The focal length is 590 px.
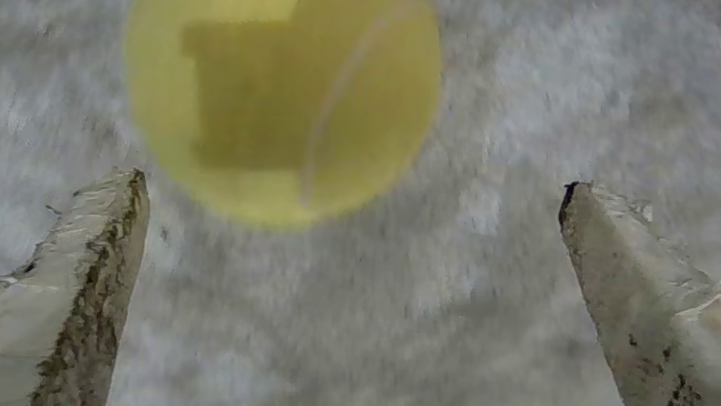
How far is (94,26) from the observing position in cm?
15.0

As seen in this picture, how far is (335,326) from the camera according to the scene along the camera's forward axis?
0.721 feet

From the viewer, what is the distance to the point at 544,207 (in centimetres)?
19.4

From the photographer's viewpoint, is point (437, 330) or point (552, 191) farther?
point (437, 330)

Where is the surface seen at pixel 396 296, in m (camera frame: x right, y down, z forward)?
(0.012, 0.034, 0.213)

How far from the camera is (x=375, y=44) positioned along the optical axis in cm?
10.7

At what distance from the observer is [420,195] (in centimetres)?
18.8

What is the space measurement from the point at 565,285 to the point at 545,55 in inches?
3.48

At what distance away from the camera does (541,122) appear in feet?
0.580

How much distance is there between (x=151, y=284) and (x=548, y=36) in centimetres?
14.7

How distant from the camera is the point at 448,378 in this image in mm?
241

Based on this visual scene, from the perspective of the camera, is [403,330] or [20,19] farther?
[403,330]

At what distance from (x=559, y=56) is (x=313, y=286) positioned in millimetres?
106

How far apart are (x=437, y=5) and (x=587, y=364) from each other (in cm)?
16.0

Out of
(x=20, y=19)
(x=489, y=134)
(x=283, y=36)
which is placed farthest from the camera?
(x=489, y=134)

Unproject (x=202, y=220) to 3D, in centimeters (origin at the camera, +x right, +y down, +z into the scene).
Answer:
(-5.1, 0.6, 18.8)

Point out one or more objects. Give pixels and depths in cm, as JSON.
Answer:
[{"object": "ball", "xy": [283, 61], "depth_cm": 10.2}]

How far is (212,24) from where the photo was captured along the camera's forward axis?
3.96 inches
